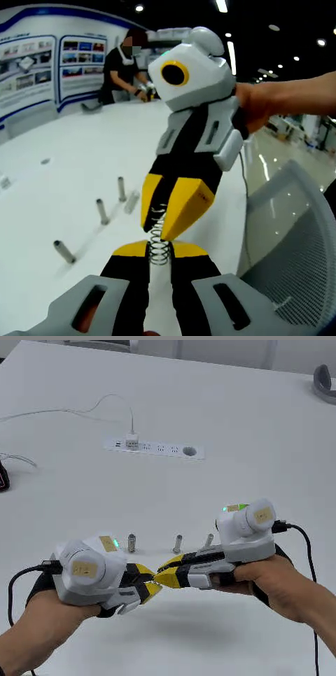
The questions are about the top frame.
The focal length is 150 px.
Question: Less than 190 mm between the lens and the held spring at <157, 244>?
Answer: yes

Question: What is the depth separation between point <280, 129> and point <237, 69>, the farther of the two (millimeters)?
Answer: 691

Question: Of point <66, 120> and point <135, 169>, which is a longer way from the camera?
Answer: point <66, 120>

Question: Not the pixel distance, the real one: how far is point <139, 178> from the held spring at <157, 244> (millimeters)?
Answer: 268

Question: Does point <69, 171> sit beyond the 200 mm mark from the camera?
Answer: yes

Question: Distance of point <117, 97> from camera < 700 mm?
Answer: no

Question: Tell me how far into the scene point <139, 178> sits, measured from the camera. Give it in millimeters.
Answer: 369

